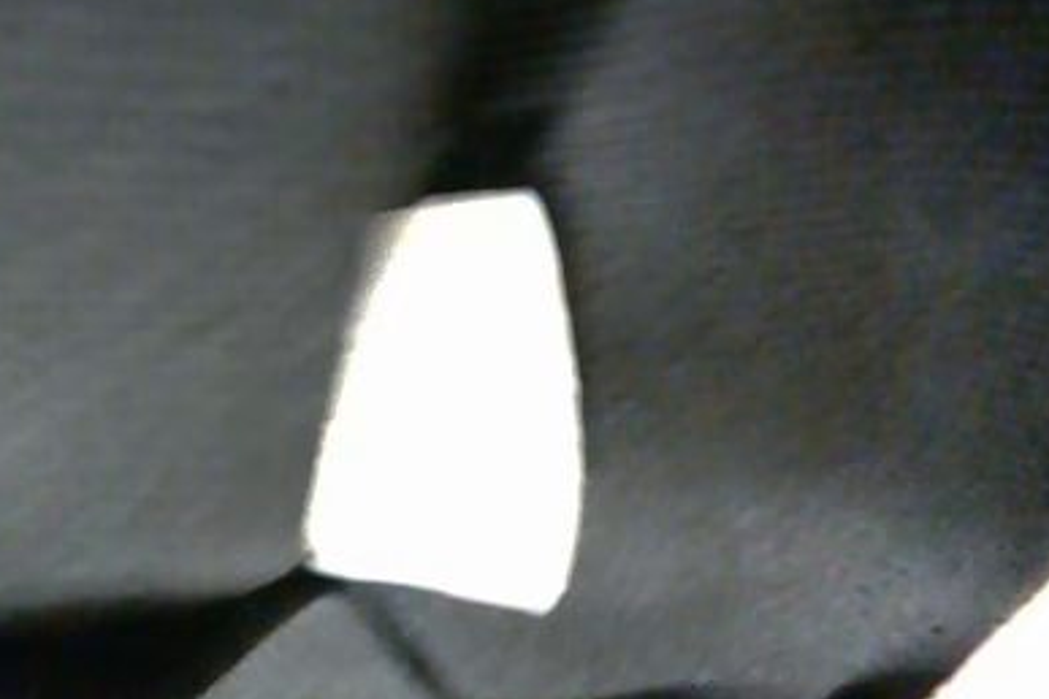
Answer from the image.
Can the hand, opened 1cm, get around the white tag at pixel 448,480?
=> no
